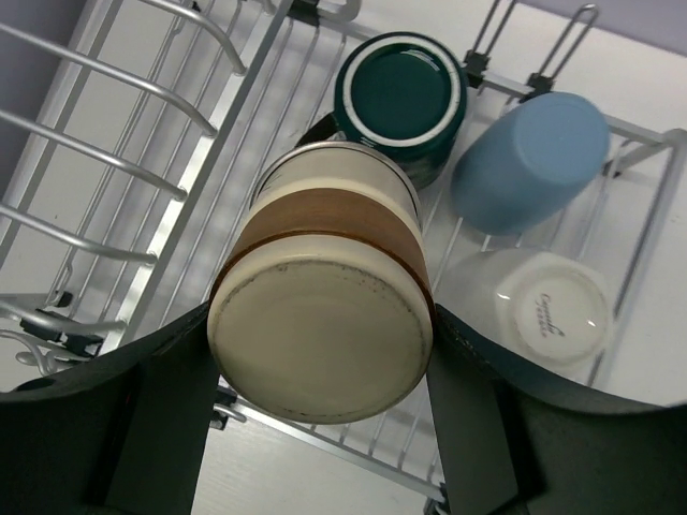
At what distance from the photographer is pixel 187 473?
111mm

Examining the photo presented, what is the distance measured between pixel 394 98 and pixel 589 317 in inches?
6.32

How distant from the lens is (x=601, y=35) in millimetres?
379

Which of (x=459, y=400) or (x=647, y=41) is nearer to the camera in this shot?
(x=459, y=400)

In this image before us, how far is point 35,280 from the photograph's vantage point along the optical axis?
386 mm

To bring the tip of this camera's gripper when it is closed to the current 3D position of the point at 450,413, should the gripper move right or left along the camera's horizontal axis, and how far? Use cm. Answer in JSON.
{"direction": "right", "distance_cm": 3.5}

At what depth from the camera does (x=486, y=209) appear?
283 mm

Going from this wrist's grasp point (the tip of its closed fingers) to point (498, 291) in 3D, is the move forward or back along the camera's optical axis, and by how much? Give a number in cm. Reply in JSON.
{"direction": "forward", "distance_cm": 6.4}

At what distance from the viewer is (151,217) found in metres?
0.39

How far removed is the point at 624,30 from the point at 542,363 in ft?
1.13

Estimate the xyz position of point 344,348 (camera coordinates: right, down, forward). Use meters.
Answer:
(0.001, 0.024, 0.114)

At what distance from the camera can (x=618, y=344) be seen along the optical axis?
357mm

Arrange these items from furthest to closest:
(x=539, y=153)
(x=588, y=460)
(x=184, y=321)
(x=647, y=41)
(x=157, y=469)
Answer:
(x=647, y=41) → (x=539, y=153) → (x=184, y=321) → (x=157, y=469) → (x=588, y=460)

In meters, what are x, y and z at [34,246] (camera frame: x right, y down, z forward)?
(-0.287, -0.013, 0.388)

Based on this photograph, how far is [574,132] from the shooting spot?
22.1 cm

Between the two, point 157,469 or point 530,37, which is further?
point 530,37

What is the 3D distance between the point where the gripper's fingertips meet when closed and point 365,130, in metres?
0.14

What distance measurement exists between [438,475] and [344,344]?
302mm

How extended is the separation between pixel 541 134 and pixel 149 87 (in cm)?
19.0

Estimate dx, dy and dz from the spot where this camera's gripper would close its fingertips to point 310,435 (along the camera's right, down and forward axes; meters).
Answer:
(-0.016, 0.107, 0.149)

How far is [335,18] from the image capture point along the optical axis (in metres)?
0.31

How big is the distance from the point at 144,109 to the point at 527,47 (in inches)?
14.22

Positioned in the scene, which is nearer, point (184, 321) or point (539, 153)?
point (184, 321)

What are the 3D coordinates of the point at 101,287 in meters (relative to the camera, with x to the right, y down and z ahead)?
(-0.220, 0.025, 0.382)

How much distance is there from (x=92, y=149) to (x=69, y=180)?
0.31 metres

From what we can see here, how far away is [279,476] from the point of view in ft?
1.19

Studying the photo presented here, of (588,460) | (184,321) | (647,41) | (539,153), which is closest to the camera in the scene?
(588,460)
